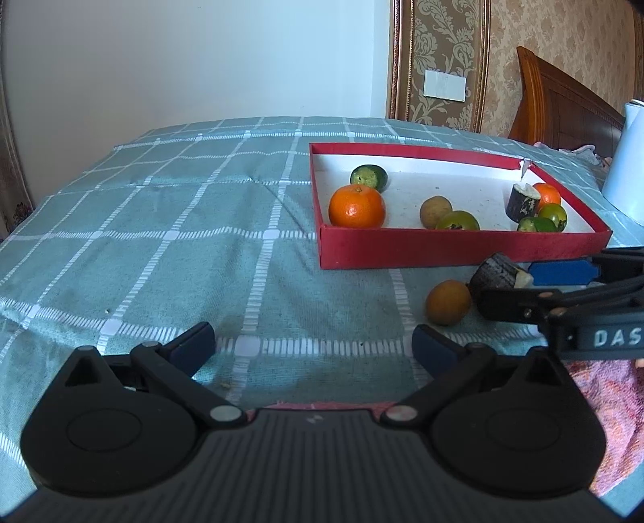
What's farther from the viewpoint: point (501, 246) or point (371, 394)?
point (501, 246)
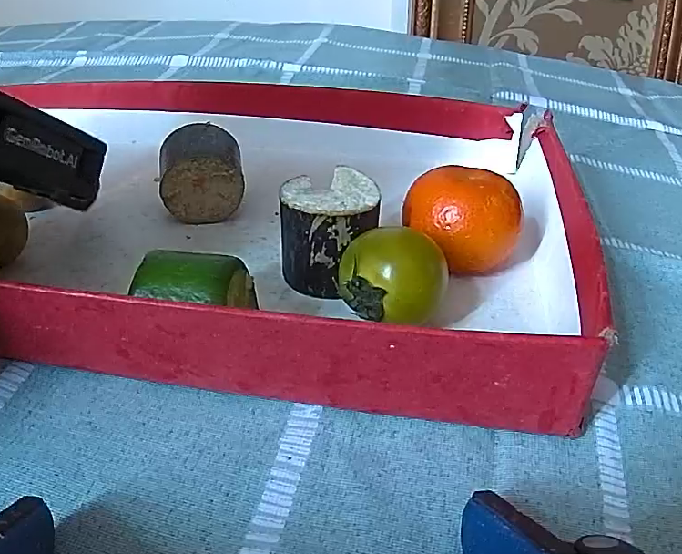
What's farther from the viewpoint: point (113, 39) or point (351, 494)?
point (113, 39)
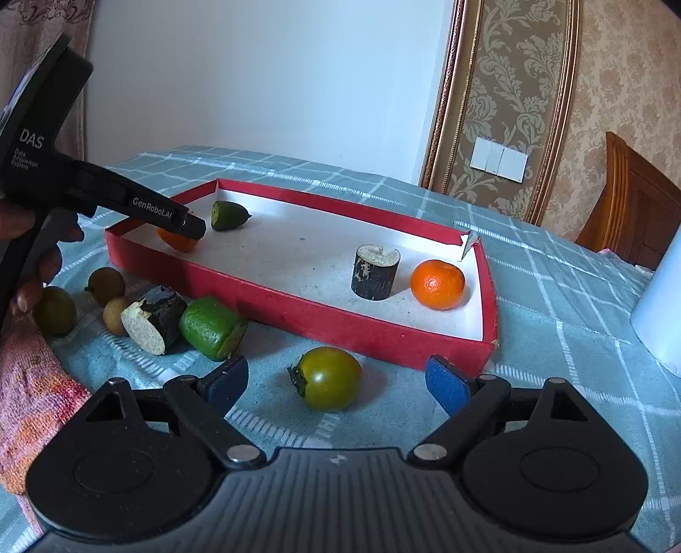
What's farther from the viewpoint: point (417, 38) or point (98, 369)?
point (417, 38)
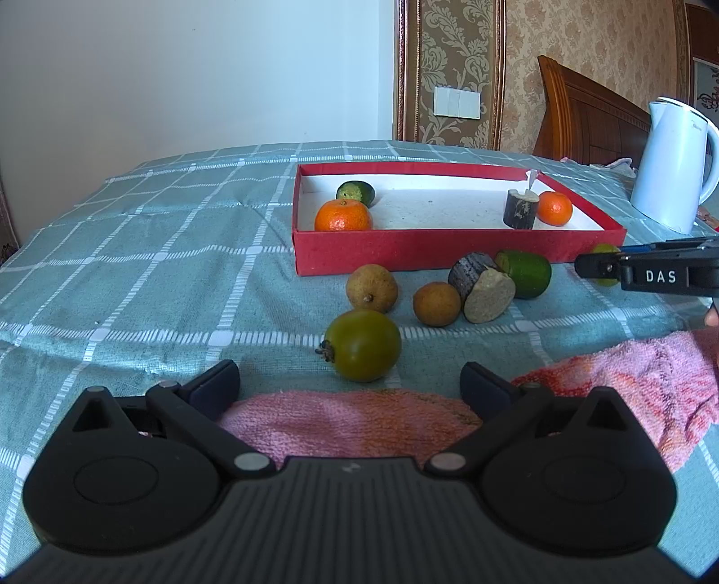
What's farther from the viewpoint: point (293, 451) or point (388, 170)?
point (388, 170)
